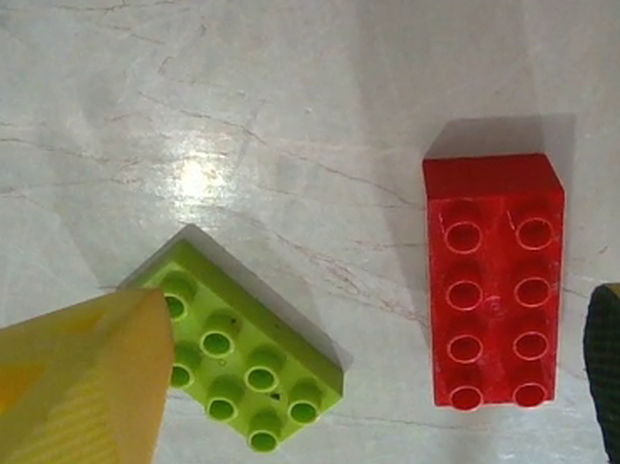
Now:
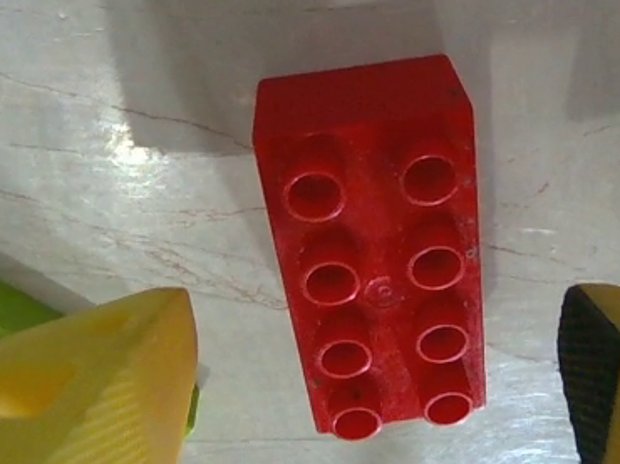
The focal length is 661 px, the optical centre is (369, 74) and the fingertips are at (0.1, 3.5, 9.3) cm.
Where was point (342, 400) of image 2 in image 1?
[457, 380]
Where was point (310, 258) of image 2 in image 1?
[454, 277]
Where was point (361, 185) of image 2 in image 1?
[490, 233]
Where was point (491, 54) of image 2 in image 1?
[574, 155]
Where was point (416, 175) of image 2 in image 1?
[526, 229]
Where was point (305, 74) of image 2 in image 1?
[454, 158]
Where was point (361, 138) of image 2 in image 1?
[493, 203]
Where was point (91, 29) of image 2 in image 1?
[323, 119]
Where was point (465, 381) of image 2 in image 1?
[542, 377]
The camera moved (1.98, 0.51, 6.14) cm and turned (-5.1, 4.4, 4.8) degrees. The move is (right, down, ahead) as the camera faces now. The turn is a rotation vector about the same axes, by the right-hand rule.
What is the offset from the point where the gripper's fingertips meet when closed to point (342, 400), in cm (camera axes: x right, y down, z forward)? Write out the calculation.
Match in image 1: (457, 380)
Lens distortion: small
Corrected for the turn = (457, 380) rotated by (5.1, -4.4, -4.8) degrees = (425, 303)
Parallax in y = 303 - 400 = -97 px
Pixels from centre = 303 - 74 = 229 px
Depth = (focal length × move down - pixels from centre × move ahead) / parallax = (661 × 0.51 - 229 × 6.14) / (-97) = (337.11 - 1406.06) / (-97) = -1068.95 / (-97) = 11.0 cm
Right of the camera = (x - centre x) × depth / focal length = (342 - 369) × 11.0 / 661 = -0.4 cm
Down from the camera = (y - centre y) × depth / focal length = (400 - 74) × 11.0 / 661 = 5.4 cm
Offset = (right, down, depth) - fingertips = (-0.4, 5.4, 11.0) - (0.1, 3.5, 9.3) = (-0.5, 1.9, 1.7) cm
Between the fingers? no
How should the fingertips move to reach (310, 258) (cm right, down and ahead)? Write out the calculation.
Match in image 1: (454, 277)
Lens distortion: small
Corrected for the turn = (454, 277) rotated by (5.1, -4.4, -4.8) degrees = (415, 207)
Parallax in x = 415 - 310 = 105 px
Pixels from centre = 415 - 369 = 46 px
Depth = (focal length × move right - pixels from centre × move ahead) / parallax = (661 × 1.98 - 46 × 6.14) / 105 = (1308.78 - 282.44) / 105 = 1026.34 / 105 = 9.8 cm
Right of the camera = (x - centre x) × depth / focal length = (310 - 369) × 9.8 / 661 = -0.9 cm
Down from the camera = (y - centre y) × depth / focal length = (258 - 74) × 9.8 / 661 = 2.7 cm
Offset = (right, down, depth) - fingertips = (-0.9, 2.7, 9.8) - (0.1, 3.5, 9.3) = (-1.0, -0.8, 0.5) cm
Between the fingers? maybe
